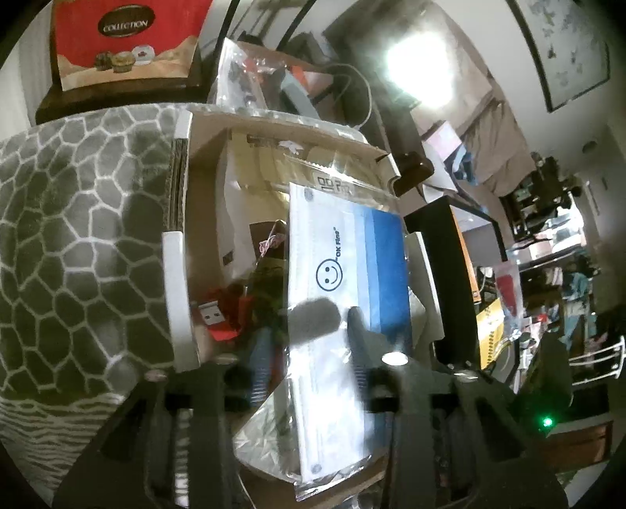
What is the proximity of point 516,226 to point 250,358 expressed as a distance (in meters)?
2.456

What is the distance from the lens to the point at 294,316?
0.118 meters

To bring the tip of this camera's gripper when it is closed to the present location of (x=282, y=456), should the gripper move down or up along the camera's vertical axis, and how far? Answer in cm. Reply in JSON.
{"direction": "down", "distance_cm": 8.2}

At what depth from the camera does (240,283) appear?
12.8 centimetres

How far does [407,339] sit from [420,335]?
18mm

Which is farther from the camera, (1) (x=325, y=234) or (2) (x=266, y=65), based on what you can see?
(2) (x=266, y=65)

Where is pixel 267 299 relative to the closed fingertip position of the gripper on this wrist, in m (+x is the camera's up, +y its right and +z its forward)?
(0.009, -0.024, 0.003)

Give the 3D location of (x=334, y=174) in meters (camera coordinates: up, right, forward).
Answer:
(0.052, 0.016, 0.155)

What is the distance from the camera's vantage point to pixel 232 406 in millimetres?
62

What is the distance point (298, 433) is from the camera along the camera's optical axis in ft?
0.339

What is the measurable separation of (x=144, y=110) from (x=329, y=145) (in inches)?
6.71

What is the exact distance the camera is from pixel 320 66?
1.926ft

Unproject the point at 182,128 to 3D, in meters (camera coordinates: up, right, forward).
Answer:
(0.068, -0.070, 0.106)

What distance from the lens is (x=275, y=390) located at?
4.27 inches

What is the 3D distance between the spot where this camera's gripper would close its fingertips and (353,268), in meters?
0.039

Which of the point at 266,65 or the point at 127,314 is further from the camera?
the point at 266,65

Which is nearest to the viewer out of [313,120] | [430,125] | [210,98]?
[313,120]

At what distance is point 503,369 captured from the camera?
325 millimetres

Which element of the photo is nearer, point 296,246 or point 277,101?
point 296,246

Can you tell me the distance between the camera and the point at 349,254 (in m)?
0.144

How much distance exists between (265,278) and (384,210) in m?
0.101

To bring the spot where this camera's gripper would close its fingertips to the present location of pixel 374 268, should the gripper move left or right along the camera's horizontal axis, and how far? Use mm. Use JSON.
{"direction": "right", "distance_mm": 42}

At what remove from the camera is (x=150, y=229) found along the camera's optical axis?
0.140m

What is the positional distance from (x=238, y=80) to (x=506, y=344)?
0.779 m

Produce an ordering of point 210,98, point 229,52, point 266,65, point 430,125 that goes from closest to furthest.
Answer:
point 210,98, point 229,52, point 266,65, point 430,125

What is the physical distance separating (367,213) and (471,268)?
0.681 feet

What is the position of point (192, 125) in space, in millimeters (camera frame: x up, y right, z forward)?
(78, -73, 121)
